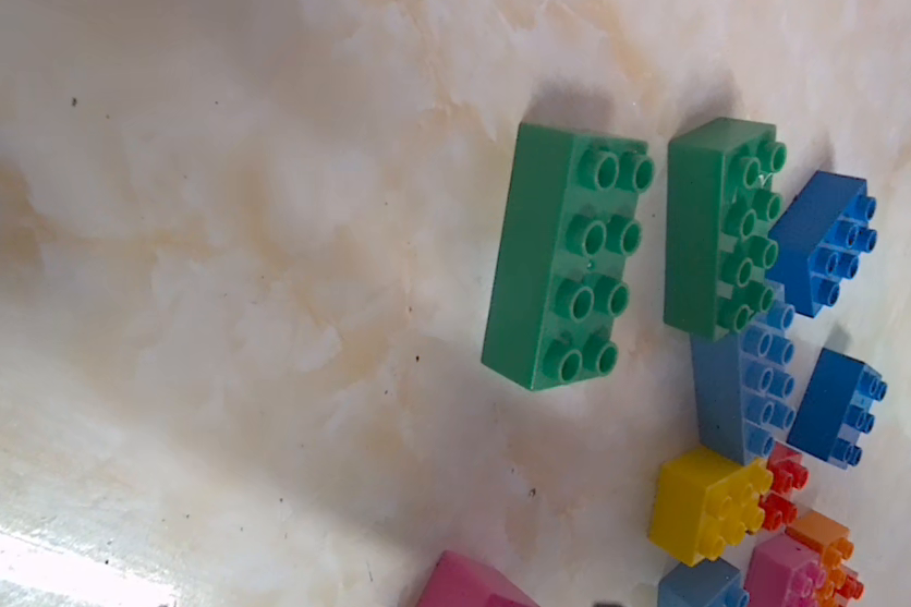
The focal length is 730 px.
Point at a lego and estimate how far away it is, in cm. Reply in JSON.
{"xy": [726, 155], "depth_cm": 22.0}
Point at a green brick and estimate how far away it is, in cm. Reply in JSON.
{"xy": [580, 178], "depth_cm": 17.9}
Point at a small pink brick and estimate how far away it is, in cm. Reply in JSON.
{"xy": [784, 578], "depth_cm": 34.8}
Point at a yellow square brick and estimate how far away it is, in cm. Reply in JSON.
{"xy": [704, 514], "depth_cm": 27.0}
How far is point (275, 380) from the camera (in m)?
0.16
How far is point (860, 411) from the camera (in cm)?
33.7
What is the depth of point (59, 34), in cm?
11.8
